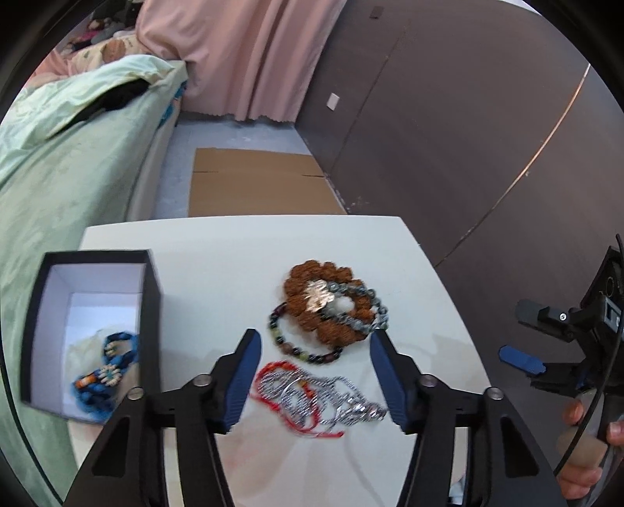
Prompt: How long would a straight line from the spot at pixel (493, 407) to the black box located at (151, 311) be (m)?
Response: 0.192 meters.

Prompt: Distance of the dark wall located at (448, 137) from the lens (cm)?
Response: 56.1 centimeters.

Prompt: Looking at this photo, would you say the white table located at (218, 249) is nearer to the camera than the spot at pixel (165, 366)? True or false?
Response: False.

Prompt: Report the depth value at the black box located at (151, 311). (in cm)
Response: 13.8 centimeters.

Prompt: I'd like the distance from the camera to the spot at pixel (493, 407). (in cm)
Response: 5.2 centimeters.

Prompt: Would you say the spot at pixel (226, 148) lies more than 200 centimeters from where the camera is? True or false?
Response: False.

